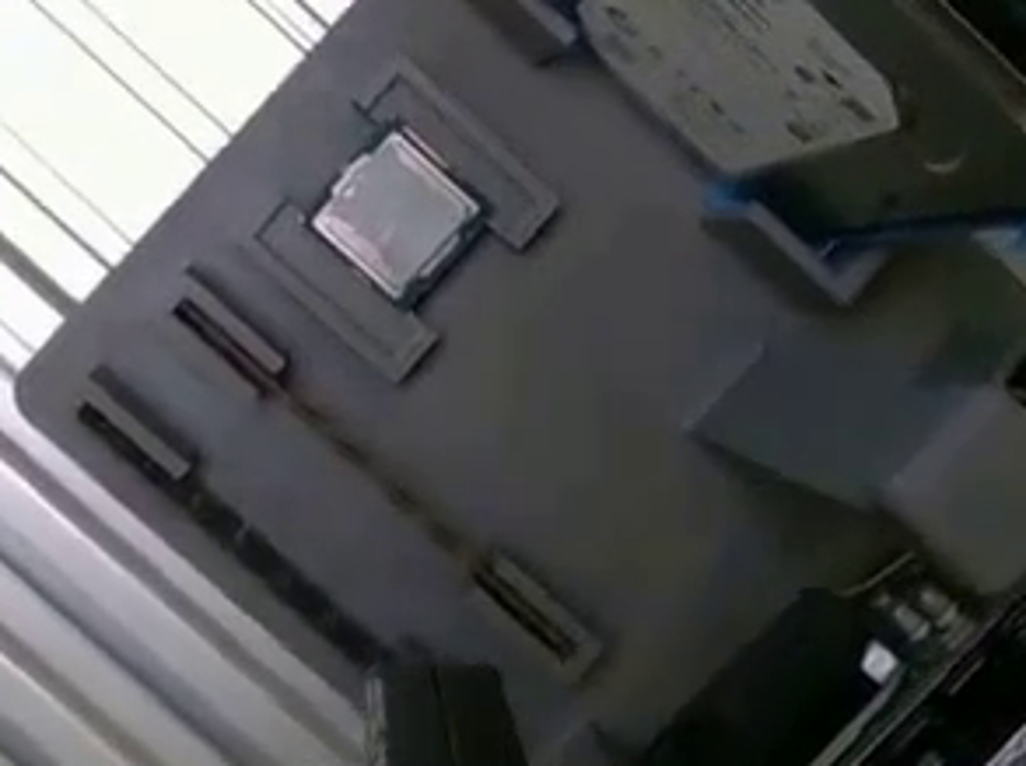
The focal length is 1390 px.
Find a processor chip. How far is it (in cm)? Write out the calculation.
Pixel: (397, 218)
Endpoints: (346, 168), (449, 262)
Size in the image = sqrt((449 - 346)^2 + (262 - 168)^2) = 139 px
Real size ≈ 3.6 cm
Distance = focal length * real size / size in the image = 1390 * 3.6 / 139 = 36.0 cm
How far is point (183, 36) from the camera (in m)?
0.368
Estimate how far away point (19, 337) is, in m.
0.372
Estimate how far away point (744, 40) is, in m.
0.279
